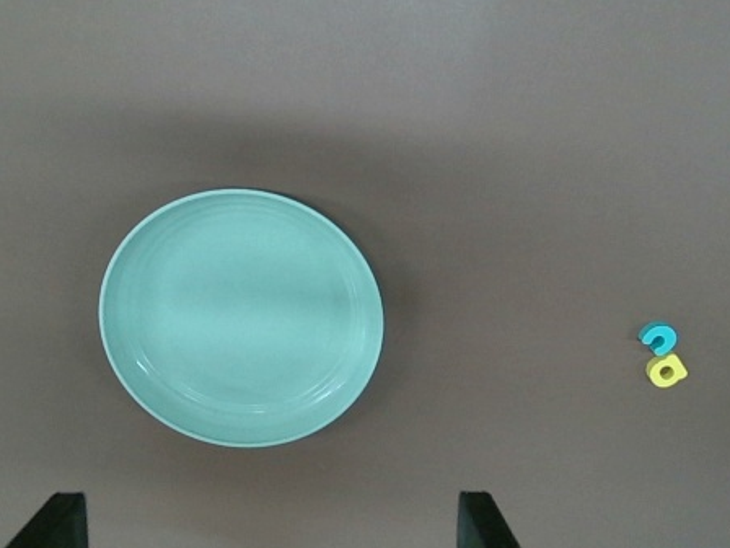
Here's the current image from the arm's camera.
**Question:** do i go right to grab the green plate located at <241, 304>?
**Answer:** no

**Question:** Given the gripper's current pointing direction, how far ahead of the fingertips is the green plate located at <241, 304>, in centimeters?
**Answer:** 29.3 centimeters or so.

